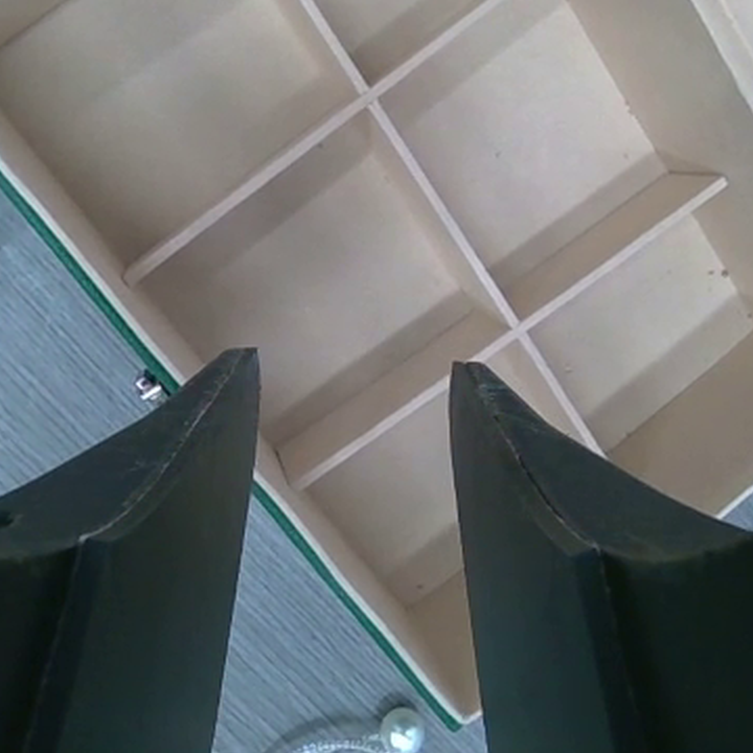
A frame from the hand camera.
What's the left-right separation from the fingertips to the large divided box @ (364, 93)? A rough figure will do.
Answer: 2mm to the right
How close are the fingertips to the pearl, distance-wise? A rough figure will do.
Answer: about 193mm
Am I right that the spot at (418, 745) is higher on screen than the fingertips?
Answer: no
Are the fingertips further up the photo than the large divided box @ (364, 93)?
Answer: no
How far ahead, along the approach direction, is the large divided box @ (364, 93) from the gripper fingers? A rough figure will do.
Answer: about 96mm
